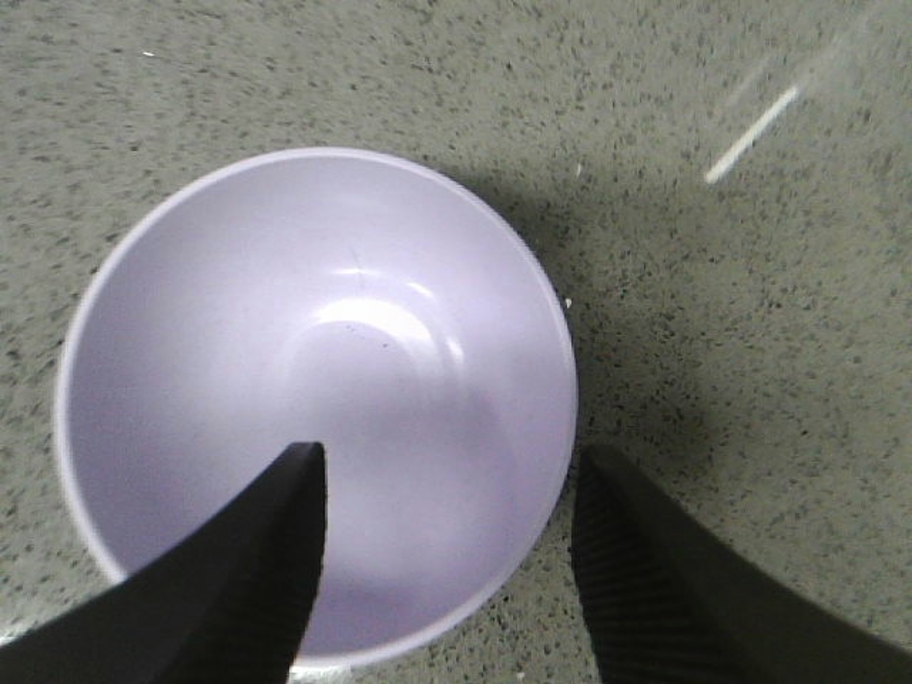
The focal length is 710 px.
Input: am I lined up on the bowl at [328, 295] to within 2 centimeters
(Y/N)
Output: N
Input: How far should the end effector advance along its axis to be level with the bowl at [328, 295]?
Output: 12.2 centimeters
